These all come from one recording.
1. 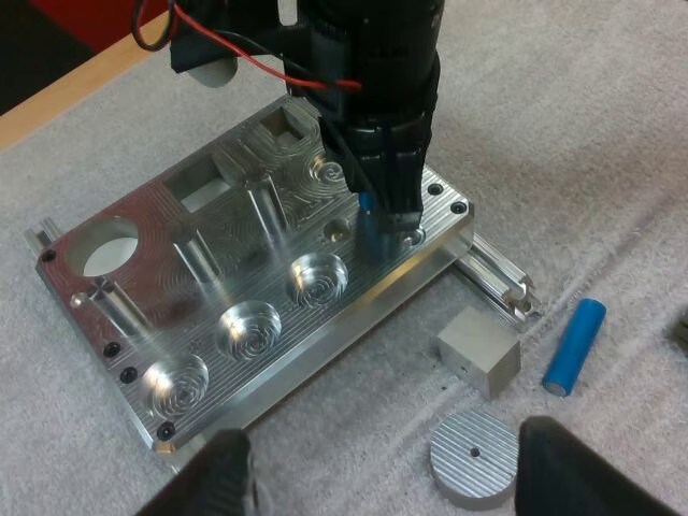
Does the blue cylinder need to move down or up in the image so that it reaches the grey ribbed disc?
down
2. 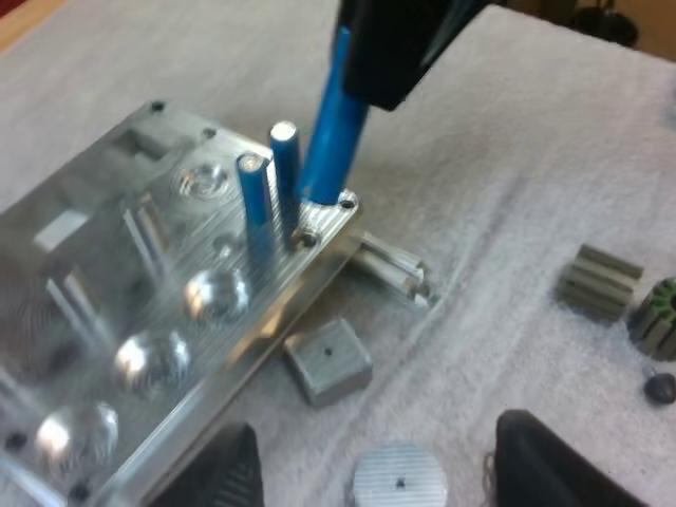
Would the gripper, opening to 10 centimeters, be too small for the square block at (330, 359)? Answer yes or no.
No.
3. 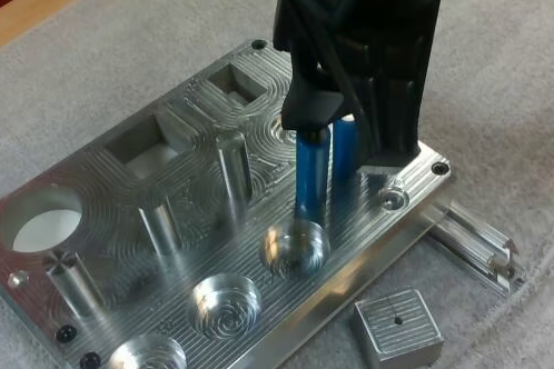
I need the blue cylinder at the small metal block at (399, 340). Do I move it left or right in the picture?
right
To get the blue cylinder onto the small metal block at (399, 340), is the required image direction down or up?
down
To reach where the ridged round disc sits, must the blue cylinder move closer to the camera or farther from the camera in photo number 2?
farther
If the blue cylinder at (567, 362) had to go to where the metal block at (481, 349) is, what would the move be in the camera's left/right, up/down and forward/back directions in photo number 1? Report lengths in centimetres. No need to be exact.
5 to the left, 1 up, 1 back
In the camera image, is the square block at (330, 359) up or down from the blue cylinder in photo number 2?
down
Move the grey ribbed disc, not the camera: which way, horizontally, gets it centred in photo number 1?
left
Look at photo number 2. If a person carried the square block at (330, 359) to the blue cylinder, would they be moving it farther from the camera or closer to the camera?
closer
